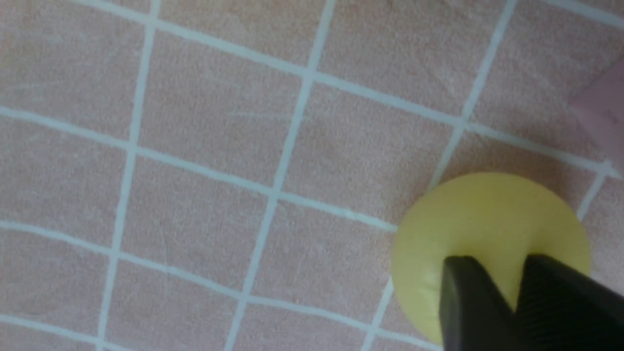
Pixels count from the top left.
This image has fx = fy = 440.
Report the depth value at the yellow bun at column 488, row 228. Round it. Answer: I'd say 0.11 m.
Depth reading at the point at column 413, row 111? Round it. Answer: Close to 0.14 m.
What's the straight distance from the yellow bun at column 488, row 228 over to the point at column 249, row 184? Round it. Answer: Roughly 0.07 m in a straight line.
